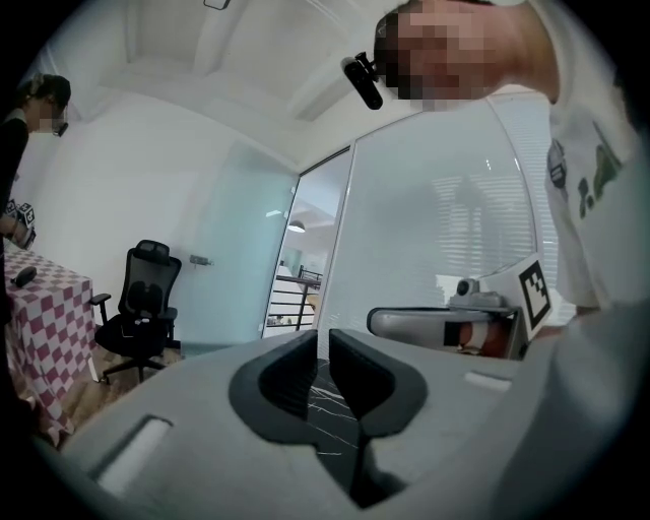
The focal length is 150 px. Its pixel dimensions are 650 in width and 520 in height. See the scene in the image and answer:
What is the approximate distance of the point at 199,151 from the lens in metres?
1.126

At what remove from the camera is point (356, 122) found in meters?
1.274

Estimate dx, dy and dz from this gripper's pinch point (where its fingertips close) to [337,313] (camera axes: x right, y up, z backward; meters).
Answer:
(0.075, -0.309, -0.859)

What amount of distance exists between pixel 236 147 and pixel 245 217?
0.836 m

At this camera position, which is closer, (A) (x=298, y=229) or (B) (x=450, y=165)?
(B) (x=450, y=165)

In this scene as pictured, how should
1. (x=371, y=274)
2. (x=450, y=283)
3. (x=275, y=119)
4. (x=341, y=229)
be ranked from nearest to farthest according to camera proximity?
(x=450, y=283) < (x=371, y=274) < (x=341, y=229) < (x=275, y=119)

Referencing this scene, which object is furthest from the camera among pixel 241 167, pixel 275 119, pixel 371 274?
pixel 275 119

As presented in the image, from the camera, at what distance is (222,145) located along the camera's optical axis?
1264 millimetres

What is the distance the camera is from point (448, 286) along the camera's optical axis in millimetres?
568

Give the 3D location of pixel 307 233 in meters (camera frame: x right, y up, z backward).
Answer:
(-0.270, 0.383, -2.301)

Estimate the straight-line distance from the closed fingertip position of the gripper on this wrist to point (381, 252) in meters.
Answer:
0.809

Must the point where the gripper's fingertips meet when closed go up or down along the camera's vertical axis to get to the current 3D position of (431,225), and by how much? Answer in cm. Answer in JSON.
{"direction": "up", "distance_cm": 21.5}

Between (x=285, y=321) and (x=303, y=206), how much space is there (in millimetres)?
1800

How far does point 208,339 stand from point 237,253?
1.002 metres

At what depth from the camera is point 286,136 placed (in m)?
1.842

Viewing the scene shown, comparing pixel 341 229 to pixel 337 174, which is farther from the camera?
pixel 337 174

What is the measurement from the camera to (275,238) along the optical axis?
1787 mm

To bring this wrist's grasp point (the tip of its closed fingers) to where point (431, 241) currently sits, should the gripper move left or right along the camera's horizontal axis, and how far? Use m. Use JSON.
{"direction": "right", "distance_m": 0.513}

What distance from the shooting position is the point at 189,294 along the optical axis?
3.898 ft

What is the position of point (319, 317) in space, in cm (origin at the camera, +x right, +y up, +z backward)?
(-4.0, -43.1, -106.8)

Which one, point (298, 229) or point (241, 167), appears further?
point (298, 229)

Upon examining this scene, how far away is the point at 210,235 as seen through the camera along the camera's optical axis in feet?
4.289

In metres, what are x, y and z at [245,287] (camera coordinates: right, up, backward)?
(-0.881, -0.330, -1.568)

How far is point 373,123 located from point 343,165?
1.639 feet

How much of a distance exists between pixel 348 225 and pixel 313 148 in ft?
4.833

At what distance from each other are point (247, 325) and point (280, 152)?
2.243 meters

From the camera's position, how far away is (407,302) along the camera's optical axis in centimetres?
68.5
